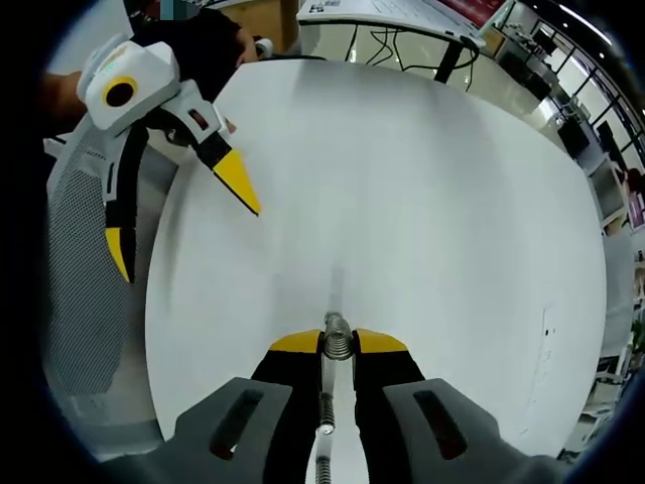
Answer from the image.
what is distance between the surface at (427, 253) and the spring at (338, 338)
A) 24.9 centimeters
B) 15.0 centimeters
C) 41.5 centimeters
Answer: B
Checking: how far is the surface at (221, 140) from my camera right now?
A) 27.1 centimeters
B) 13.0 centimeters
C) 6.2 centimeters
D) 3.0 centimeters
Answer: B
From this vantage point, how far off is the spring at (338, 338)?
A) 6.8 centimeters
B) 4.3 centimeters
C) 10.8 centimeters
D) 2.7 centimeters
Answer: C
